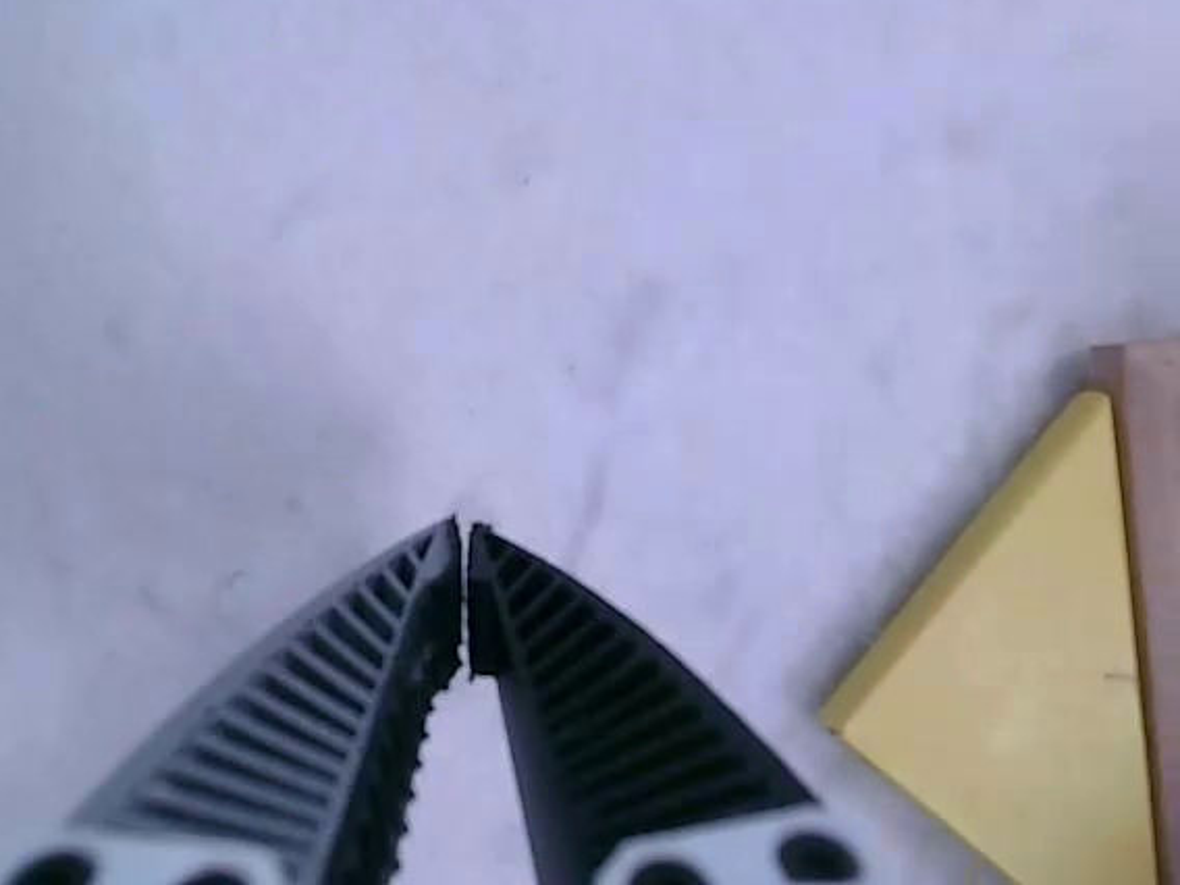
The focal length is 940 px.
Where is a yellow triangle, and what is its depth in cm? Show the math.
Position in the image: (1014, 678)
Opposite edges: (856, 660), (1135, 636)
Size in the image = √((1135 − 856)² + (660 − 636)²) = 280 px
Real size ≈ 4.4 cm
Distance = focal length × real size ÷ size in the image = 940 × 4.4 ÷ 280 = 14.8 cm
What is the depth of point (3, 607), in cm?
15.6
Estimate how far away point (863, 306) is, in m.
0.158
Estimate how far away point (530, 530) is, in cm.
15.6
